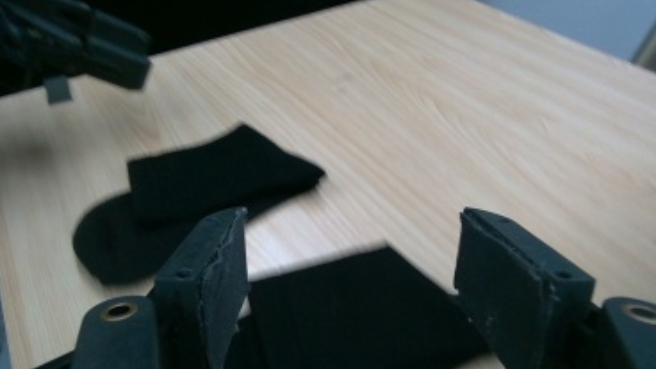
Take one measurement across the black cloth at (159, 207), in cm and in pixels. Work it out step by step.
True span ≈ 15.8 cm
Endpoints: (75, 252), (275, 146)
Span in the image = √((275 - 75)² + (252 - 146)²) = 226 px
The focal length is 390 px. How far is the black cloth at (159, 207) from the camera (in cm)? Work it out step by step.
Distance = focal length × true span / span in the image = 390 × 15.8 / 226 = 27.3 cm
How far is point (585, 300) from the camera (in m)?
0.068
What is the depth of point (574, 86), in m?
0.383
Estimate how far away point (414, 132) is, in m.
0.330
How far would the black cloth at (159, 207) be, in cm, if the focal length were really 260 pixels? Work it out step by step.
Distance = focal length × true span / span in the image = 260 × 15.8 / 226 = 18.2 cm
